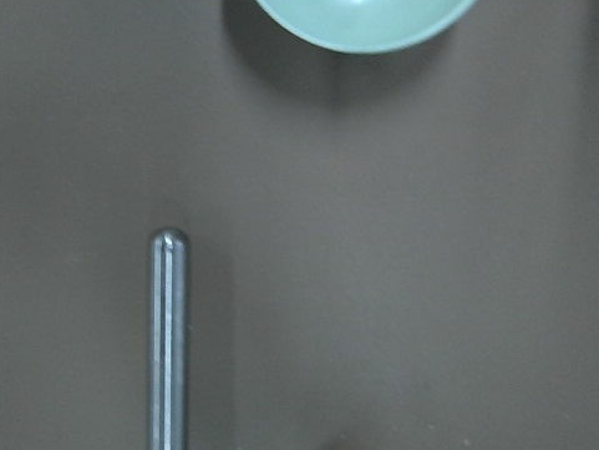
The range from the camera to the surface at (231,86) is 0.33 m.
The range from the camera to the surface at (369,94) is 0.34 m.
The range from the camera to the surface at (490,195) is 0.35 m.
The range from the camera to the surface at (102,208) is 0.34 m.
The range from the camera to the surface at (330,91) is 0.34 m.
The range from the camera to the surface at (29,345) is 0.35 m.
